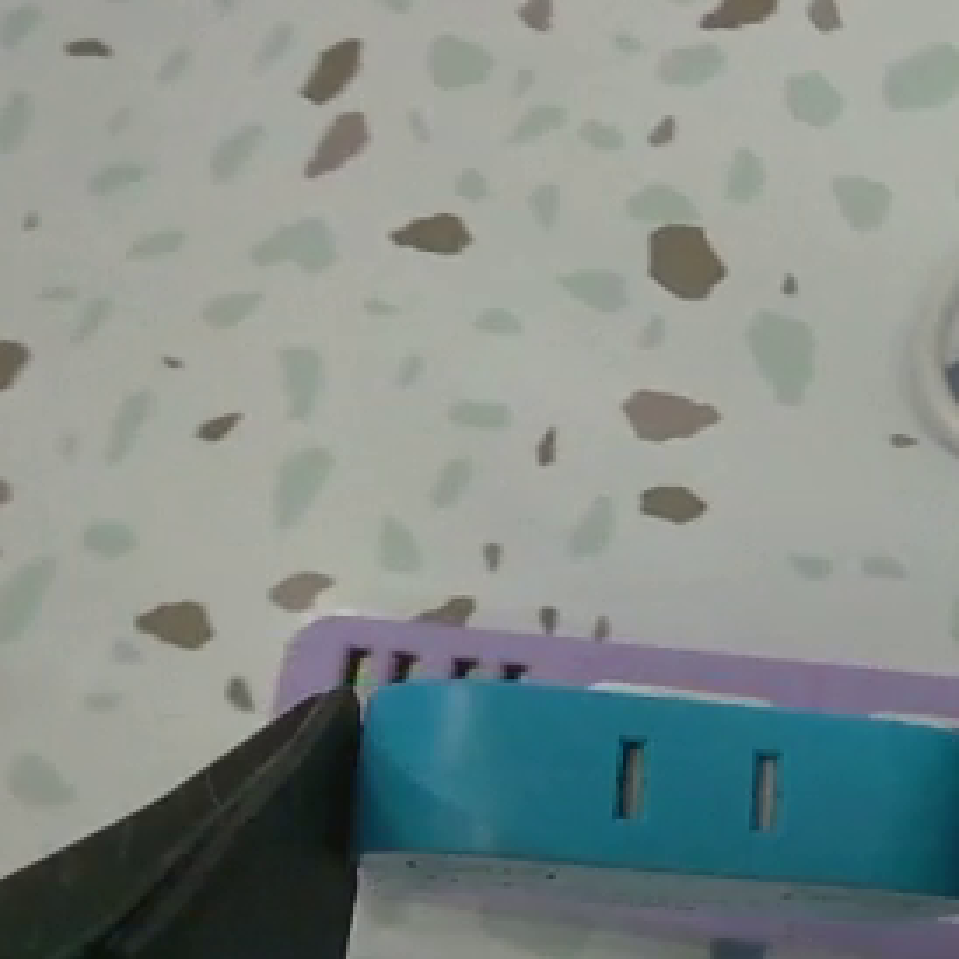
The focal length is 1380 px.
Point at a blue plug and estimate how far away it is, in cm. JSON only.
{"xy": [666, 775], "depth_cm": 12.7}
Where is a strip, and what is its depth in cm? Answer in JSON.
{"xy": [908, 691], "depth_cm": 23.6}
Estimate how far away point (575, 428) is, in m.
0.30
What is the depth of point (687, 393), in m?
0.30
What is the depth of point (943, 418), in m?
0.28
